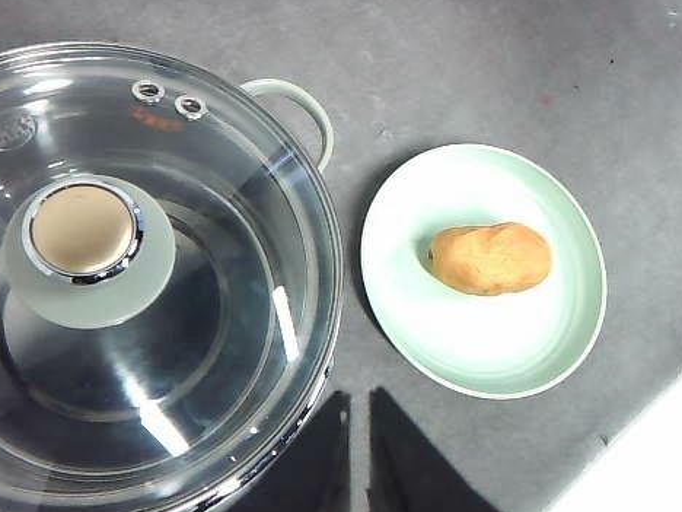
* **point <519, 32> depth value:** 61.3cm.
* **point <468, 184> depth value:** 54.7cm.
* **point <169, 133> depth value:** 37.6cm.
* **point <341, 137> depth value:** 53.9cm.
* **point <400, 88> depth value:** 56.6cm.
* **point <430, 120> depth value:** 56.3cm.
